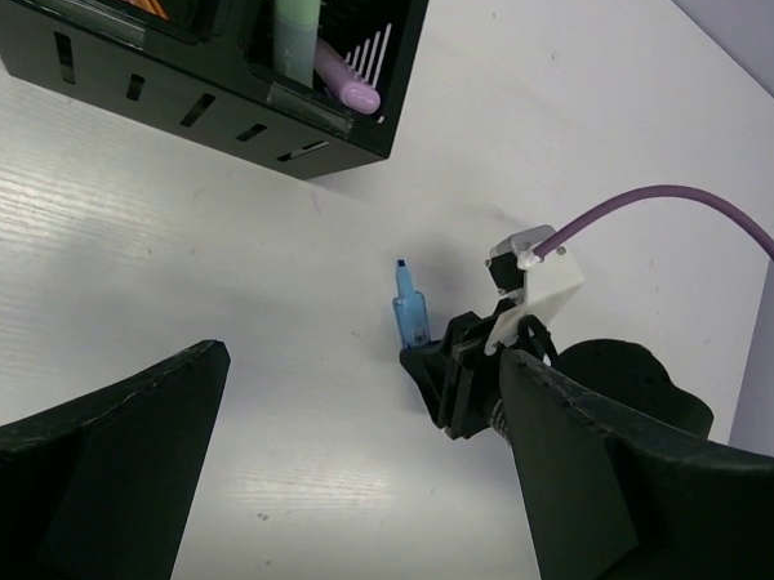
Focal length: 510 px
(1) Looking down the gripper's axis, how far ahead of the tips is the small blue plastic marker located at (410, 303) in millimeters? A rough figure will do. Leave out the unit.
Solution: 188
(2) Is the small blue plastic marker located at (410, 303) located on the left relative to the gripper in this image?
Solution: no
(3) Project the fingertip-to-pink plastic marker located at (345, 81) vector onto the approach axis: how long is it in millimeters? A rough figure will do. Leave out the unit.
Solution: 173
(4) How far should the hand move laterally to line up with the pink plastic marker located at (345, 81) in millimeters? A rough figure will do.
Solution: left by 14
(5) Tell me how far the end effector's fingertips are from the black boxy desk organizer located at (195, 77). (Unit: millimeters) A rough figure will do. Leave out the unit.
Solution: 156
